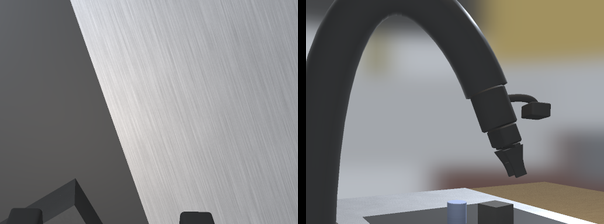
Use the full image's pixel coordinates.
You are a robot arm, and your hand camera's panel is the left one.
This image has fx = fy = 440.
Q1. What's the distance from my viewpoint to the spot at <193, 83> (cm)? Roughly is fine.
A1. ~20 centimeters.

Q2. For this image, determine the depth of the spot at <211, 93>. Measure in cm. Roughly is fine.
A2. ~20 centimeters.

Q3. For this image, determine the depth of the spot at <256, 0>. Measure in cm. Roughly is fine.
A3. ~20 centimeters.

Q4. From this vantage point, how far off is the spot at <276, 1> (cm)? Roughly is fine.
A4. ~20 centimeters.

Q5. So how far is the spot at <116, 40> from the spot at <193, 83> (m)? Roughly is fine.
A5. ~0.04 meters.

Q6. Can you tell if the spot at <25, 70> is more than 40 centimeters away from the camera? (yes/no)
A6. No.

